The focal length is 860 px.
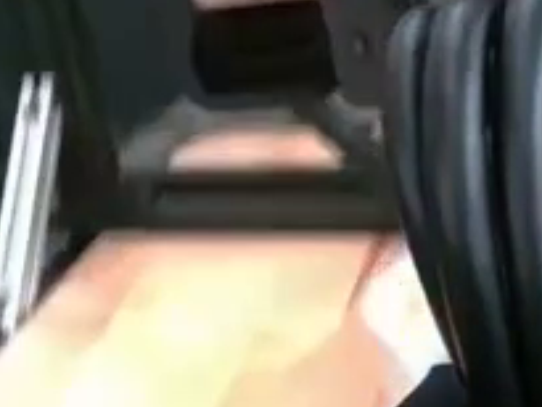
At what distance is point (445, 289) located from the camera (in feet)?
0.27

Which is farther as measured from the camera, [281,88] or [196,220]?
[196,220]

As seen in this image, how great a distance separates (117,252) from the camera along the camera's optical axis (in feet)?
1.92

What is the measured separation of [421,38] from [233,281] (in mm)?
446

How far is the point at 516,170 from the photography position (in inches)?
3.14

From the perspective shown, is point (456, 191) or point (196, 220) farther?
point (196, 220)

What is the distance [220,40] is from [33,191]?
38.0 centimetres

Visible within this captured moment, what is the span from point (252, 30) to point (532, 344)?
12.9 centimetres

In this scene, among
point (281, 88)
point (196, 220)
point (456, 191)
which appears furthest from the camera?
point (196, 220)

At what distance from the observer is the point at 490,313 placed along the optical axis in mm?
79

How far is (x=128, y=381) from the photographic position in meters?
0.46

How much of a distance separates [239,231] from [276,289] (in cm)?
8.0

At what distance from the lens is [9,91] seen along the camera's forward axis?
599 mm

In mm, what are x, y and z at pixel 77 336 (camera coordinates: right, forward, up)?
(-103, 502, -74)

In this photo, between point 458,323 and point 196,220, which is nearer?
point 458,323

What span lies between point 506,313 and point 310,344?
0.38 metres

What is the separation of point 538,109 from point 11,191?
50.9 centimetres

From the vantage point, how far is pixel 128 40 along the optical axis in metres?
0.56

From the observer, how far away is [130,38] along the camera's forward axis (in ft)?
1.82

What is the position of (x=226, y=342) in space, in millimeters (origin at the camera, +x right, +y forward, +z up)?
(-22, 472, -75)

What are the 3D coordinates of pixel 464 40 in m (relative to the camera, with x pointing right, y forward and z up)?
(0.019, 0.083, 0.016)

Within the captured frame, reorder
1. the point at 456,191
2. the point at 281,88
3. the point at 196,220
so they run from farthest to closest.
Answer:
the point at 196,220, the point at 281,88, the point at 456,191

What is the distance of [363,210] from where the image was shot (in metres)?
0.56
